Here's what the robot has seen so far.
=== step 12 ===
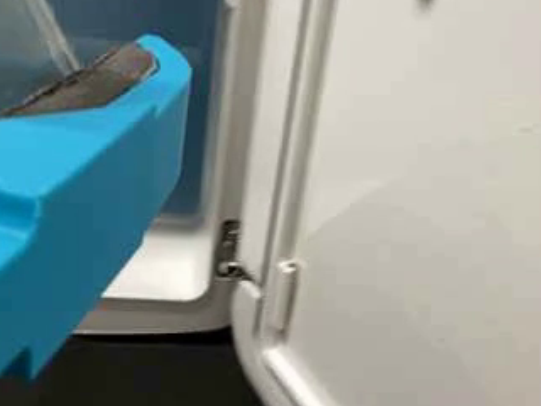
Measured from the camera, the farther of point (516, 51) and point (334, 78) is point (334, 78).
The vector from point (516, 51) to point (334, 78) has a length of 9 cm.
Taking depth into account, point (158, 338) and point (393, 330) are 17 cm apart.
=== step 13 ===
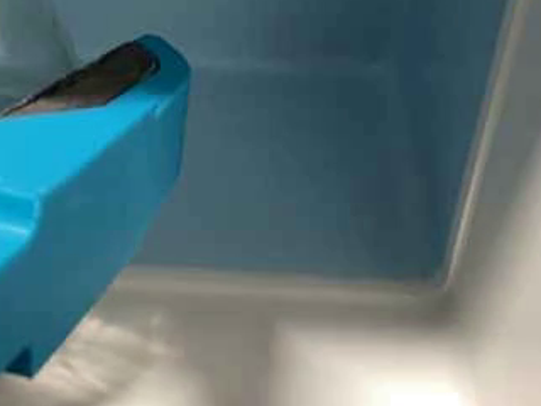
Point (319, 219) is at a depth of 26 cm.
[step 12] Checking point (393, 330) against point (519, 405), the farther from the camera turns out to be point (393, 330).
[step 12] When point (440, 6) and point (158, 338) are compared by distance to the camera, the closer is point (440, 6).
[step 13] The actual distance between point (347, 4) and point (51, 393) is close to 20 cm.
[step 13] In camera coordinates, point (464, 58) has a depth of 22 cm.
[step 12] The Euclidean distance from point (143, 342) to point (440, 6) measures 25 cm.
